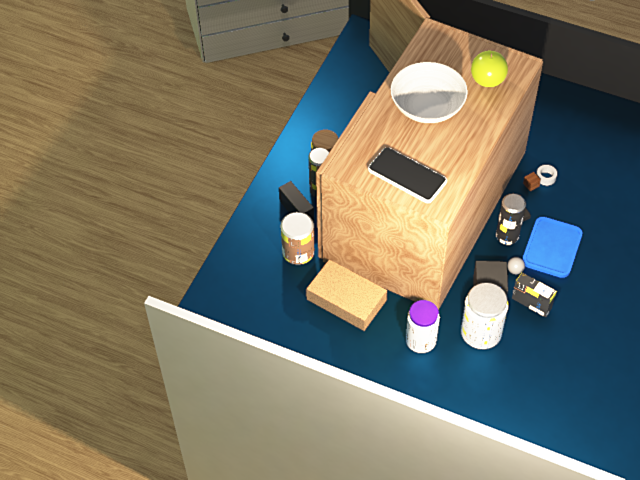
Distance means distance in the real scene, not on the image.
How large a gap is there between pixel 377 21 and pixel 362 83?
0.161 metres

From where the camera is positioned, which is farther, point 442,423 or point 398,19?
point 398,19

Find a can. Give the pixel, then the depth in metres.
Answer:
(297, 238), 2.728 metres

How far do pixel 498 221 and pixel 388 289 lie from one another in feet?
0.988

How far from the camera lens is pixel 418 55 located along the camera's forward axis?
274.5 centimetres

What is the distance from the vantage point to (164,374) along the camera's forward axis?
284.2 centimetres

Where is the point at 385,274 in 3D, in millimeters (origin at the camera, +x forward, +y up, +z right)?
(2730, -77, 146)

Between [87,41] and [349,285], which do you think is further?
[87,41]

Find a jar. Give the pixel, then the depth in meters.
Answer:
(422, 326), 2.588 meters

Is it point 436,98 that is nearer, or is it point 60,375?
point 436,98

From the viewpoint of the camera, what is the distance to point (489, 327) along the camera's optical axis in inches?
102.48

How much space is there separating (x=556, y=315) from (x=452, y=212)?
1.358 feet

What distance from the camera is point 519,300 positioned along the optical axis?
9.002 ft

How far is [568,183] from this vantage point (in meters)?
2.940

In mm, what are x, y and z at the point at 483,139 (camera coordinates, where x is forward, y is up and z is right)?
(2605, 214, 348)

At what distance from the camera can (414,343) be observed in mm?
2651

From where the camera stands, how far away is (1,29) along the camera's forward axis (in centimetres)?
454.6

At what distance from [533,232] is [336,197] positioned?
0.534 meters

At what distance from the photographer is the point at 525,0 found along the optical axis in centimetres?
459.7
